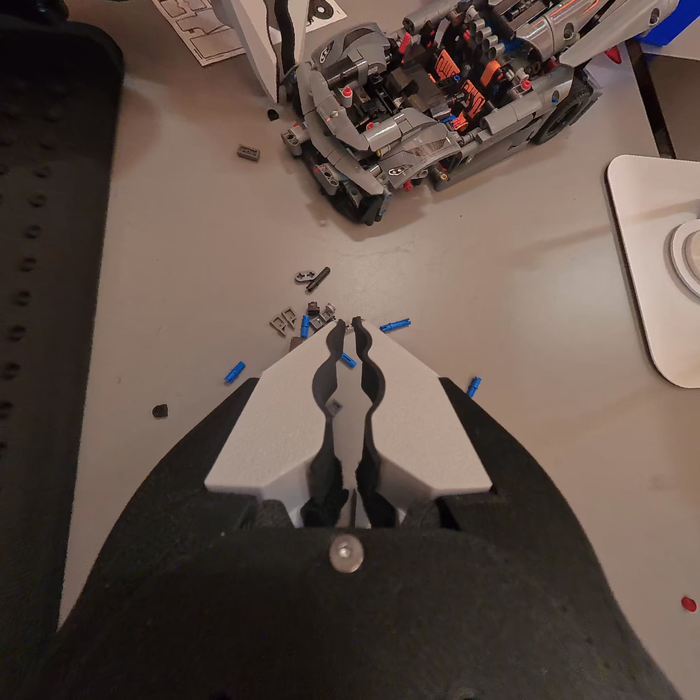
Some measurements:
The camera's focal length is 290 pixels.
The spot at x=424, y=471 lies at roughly 6.7 centimeters from the camera.
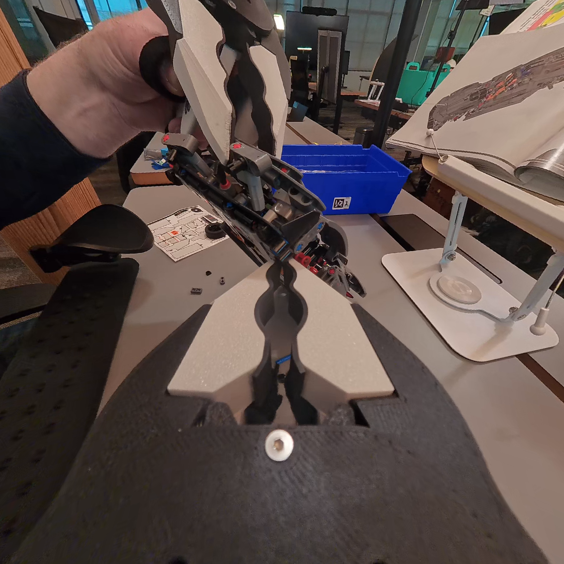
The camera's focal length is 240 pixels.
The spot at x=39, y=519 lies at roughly 17.6 centimeters from the camera.
